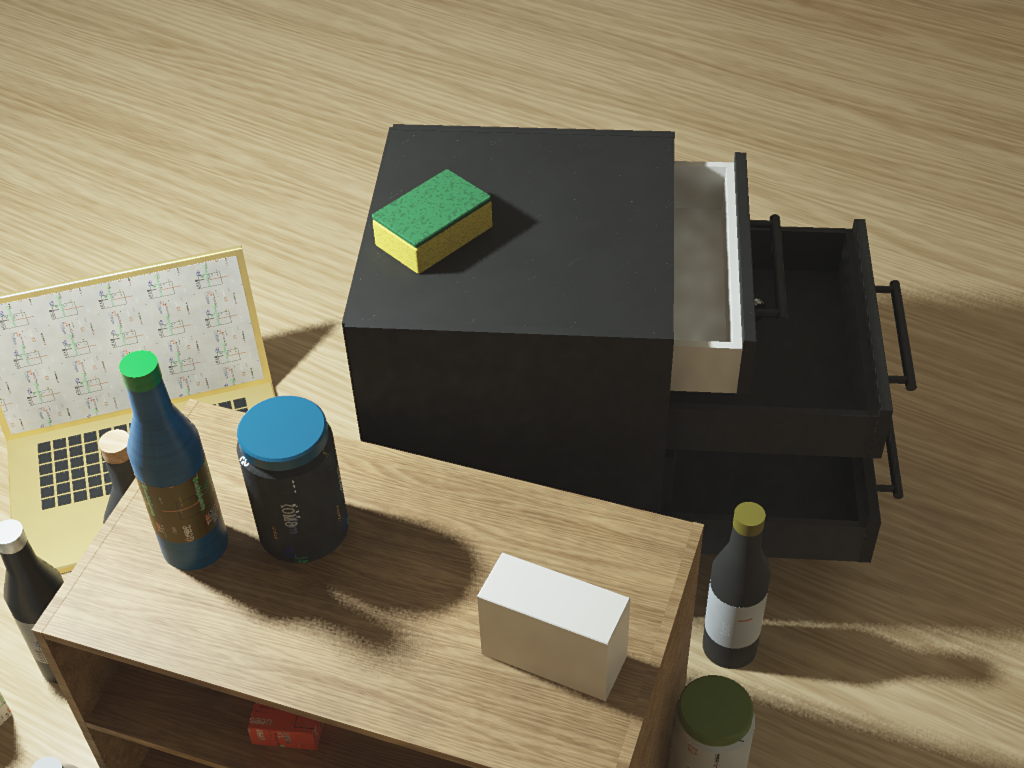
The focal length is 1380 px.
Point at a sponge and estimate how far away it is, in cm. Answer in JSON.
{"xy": [432, 220], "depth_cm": 130.6}
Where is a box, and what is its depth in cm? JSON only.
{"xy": [554, 625], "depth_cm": 108.1}
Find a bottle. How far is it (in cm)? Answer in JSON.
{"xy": [171, 469], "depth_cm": 113.4}
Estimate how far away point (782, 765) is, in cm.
141.8
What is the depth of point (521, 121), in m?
2.21
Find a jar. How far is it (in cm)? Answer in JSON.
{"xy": [712, 725], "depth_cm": 129.3}
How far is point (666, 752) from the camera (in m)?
1.40
